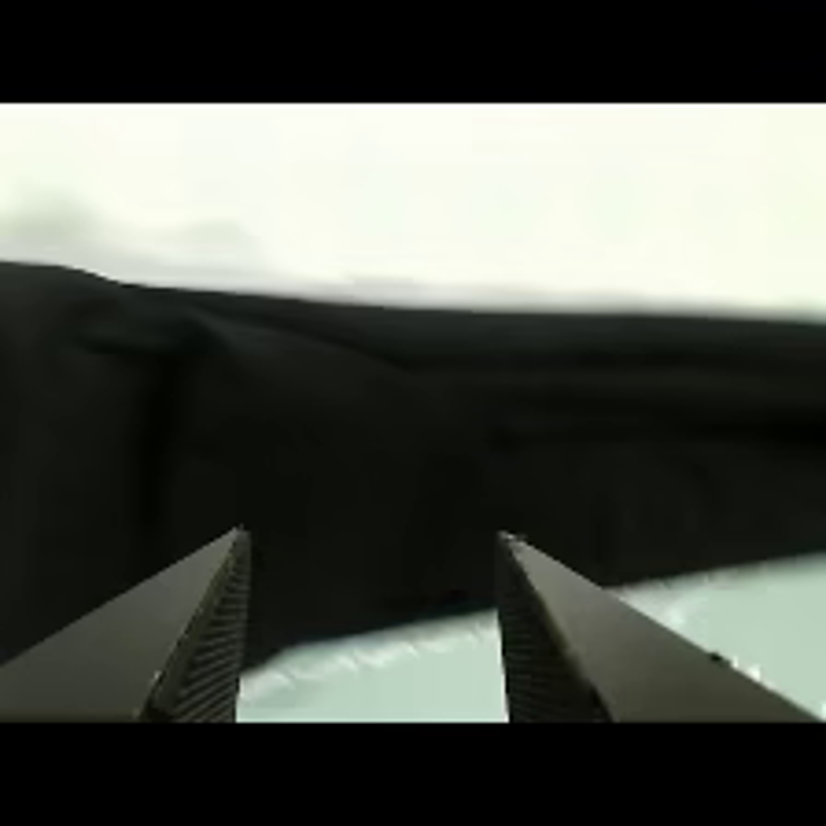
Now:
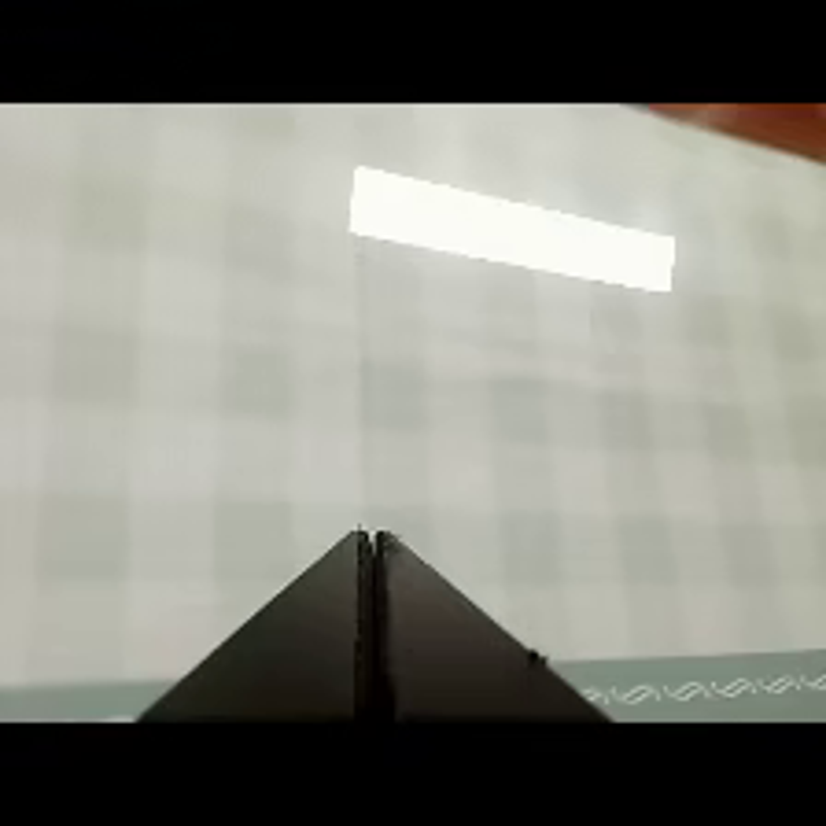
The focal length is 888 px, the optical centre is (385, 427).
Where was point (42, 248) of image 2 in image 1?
out of view
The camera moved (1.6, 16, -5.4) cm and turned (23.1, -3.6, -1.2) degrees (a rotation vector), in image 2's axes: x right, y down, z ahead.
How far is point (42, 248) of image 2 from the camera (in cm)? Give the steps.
Match in image 1: out of view, so can't triangulate
Depth ≈ 41.6 cm
